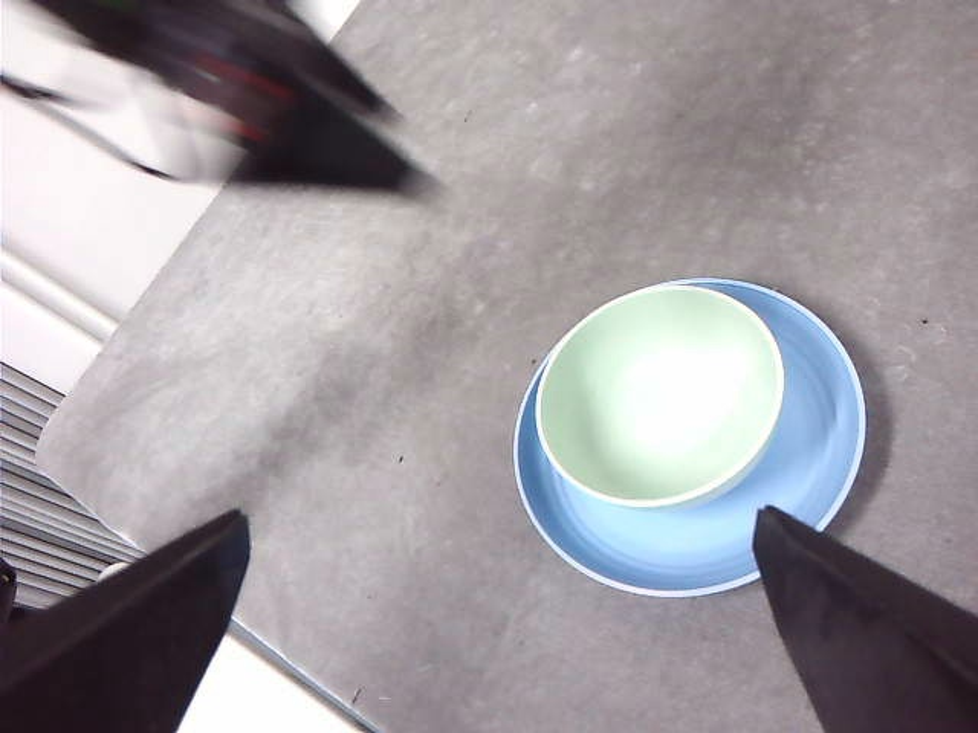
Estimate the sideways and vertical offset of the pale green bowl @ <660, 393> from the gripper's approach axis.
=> right by 0.100 meters, then down by 0.102 meters
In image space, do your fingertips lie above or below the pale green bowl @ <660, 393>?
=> below
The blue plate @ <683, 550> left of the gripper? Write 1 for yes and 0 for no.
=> 0
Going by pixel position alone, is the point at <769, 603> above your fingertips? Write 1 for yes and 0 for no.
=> 0
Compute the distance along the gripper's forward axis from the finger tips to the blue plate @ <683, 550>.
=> about 0.208 meters
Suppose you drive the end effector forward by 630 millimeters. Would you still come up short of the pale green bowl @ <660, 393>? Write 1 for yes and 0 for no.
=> 0
